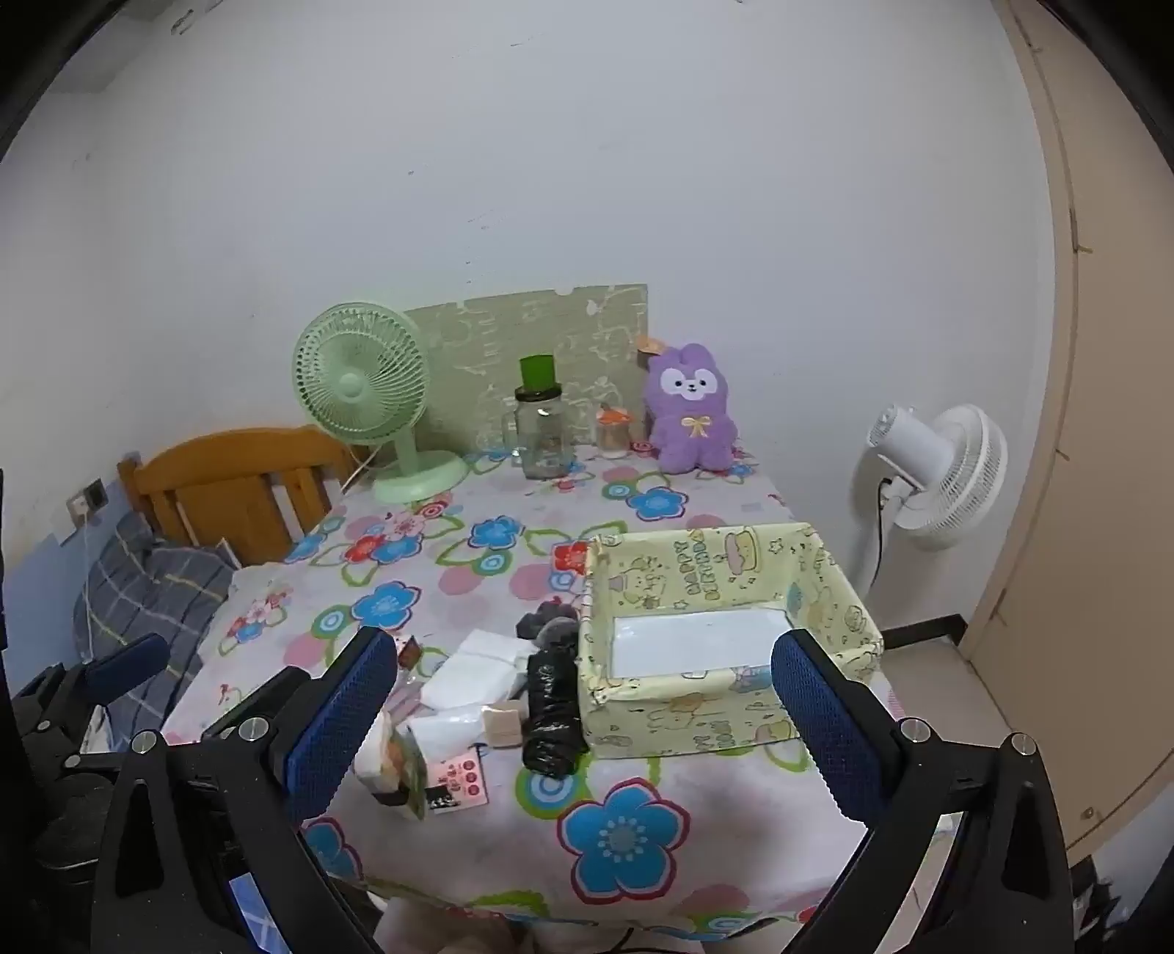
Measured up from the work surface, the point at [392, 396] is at 17.8 centimetres.
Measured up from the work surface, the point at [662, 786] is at 0.0 centimetres.
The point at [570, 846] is 0.0 centimetres above the work surface.
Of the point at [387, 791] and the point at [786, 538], the point at [786, 538] is higher.
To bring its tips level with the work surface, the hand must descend 21.0 centimetres.
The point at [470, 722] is 3.5 centimetres above the work surface.
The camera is 30.4 centimetres above the work surface.
